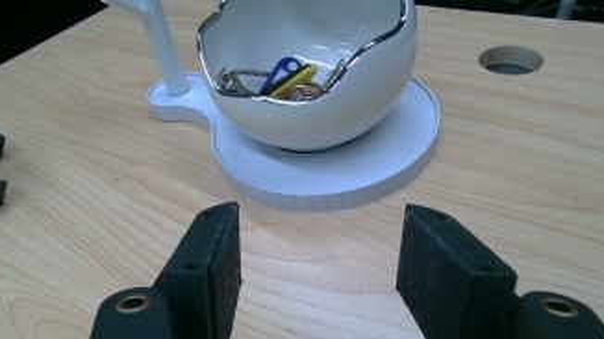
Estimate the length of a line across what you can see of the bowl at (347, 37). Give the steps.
Actual span ≈ 12.4 cm
Edges: (204, 75), (410, 75)
Span in pixels = 410 - 204 = 206 px
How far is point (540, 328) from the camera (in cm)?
6.3
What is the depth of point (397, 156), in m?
0.26
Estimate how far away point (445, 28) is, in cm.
39.2
